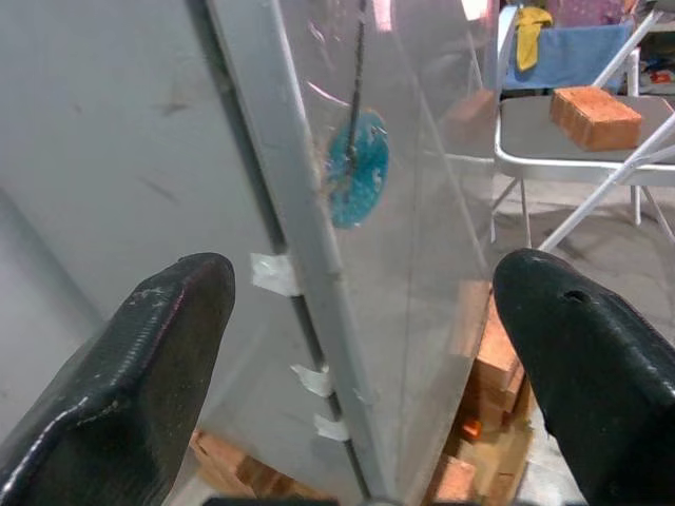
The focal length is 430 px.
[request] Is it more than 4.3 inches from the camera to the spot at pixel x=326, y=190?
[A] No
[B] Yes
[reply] B
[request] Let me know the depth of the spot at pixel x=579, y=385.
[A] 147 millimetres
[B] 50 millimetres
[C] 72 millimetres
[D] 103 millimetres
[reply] C
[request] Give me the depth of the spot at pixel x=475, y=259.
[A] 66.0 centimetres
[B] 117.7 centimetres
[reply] A
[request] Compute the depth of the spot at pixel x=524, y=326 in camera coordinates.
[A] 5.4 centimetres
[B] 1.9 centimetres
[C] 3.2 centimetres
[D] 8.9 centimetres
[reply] D
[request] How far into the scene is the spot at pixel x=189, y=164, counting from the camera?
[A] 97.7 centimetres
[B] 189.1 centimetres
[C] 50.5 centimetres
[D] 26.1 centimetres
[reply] D
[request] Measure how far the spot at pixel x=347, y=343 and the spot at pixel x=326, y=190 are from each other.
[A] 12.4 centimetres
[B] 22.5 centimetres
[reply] A
